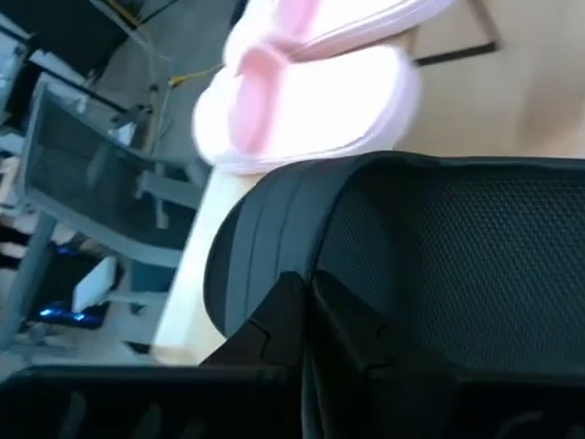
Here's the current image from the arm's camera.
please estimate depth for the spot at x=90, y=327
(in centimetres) About 266.9 cm
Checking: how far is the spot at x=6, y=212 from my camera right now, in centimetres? About 254.1 cm
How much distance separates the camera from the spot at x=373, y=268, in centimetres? About 12.6 cm
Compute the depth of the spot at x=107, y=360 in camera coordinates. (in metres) About 2.472 m
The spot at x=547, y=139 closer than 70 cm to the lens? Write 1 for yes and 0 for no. 1
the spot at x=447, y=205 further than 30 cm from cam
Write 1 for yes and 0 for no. 0
